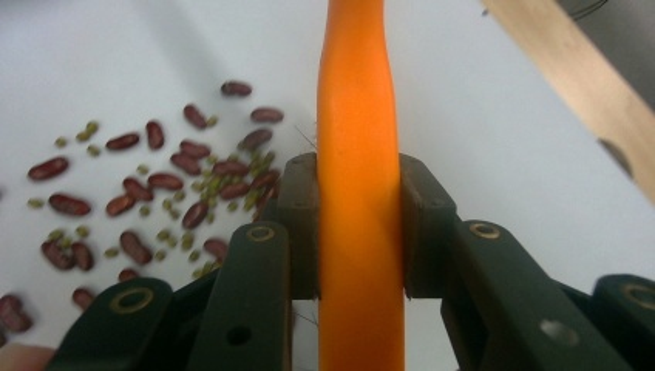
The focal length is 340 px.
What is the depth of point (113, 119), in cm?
16.5
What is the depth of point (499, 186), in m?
0.210
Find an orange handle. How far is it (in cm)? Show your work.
Position in the image: (360, 254)
Opposite edges: (319, 186), (398, 185)
Size in pixels = √((398 − 319)² + (186 − 185)²) = 79 px
Real size ≈ 2.0 cm
Depth = focal length × real size ÷ size in pixels = 340 × 2.0 ÷ 79 = 8.6 cm
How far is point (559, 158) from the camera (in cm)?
22.8
